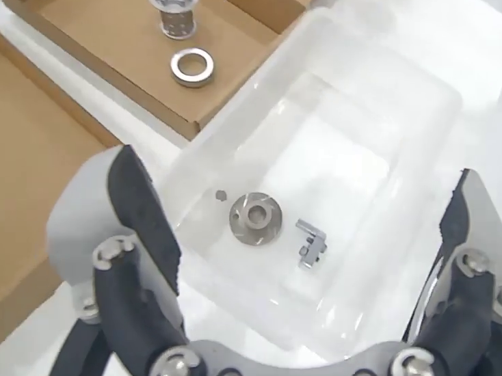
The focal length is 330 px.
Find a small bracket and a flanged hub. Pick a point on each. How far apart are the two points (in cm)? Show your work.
Small bracket: at (312, 246), depth ≈ 34.8 cm
Flanged hub: at (255, 219), depth ≈ 34.5 cm
Offset in the image plane ≈ 6.7 cm
Depth offset = 34.8 − 34.5 = 0.3 cm
Straight-line distance = √(offset in the image plane² + depth offset²) = √(6.7² + 0.3²) = 6.7 cm
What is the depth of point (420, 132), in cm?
42.4
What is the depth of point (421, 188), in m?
0.41
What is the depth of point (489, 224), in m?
0.10
